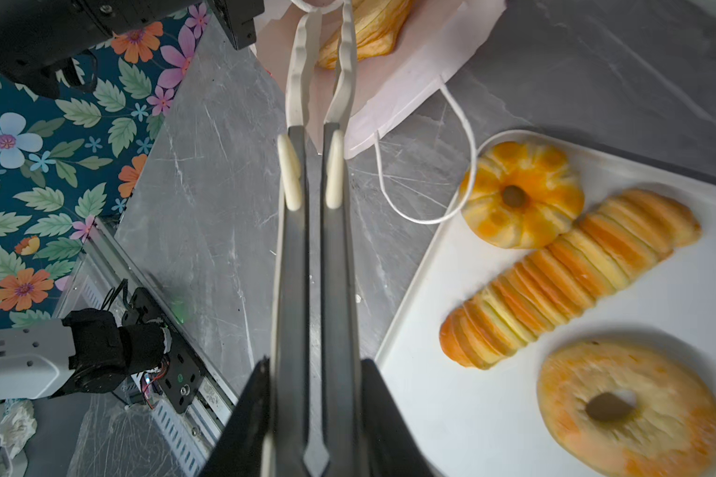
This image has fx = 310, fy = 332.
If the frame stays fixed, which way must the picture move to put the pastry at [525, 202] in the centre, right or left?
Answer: left
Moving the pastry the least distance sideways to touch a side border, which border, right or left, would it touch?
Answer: right
